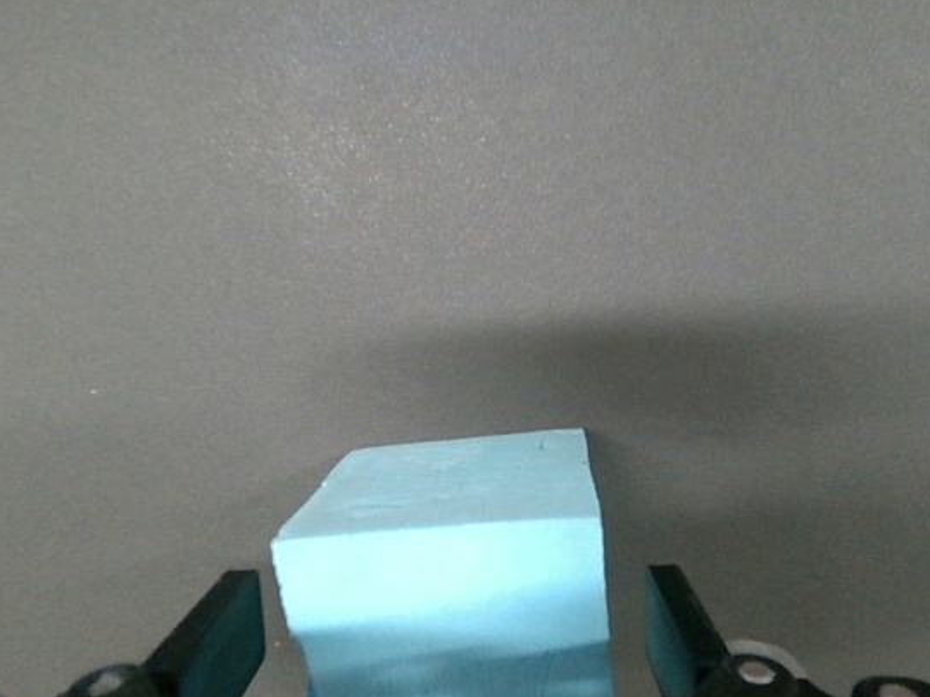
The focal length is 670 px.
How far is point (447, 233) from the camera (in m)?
0.172
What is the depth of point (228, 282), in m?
0.177
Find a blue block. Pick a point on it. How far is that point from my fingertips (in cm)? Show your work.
Where the fingertips would meet: at (456, 612), depth: about 16.4 cm
Blue block: at (442, 563), depth: about 12.0 cm
Ahead = object depth - fingertip depth = 12.0 - 16.4 = -4.4 cm
Right of the fingertips: about 0.0 cm
Down from the fingertips: about -2.6 cm
Total distance = sqrt(ahead^2 + right^2 + down^2) = sqrt((-4.4)^2 + 0.0^2 + (-2.6)^2) = 5.1 cm
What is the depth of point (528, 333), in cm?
17.5
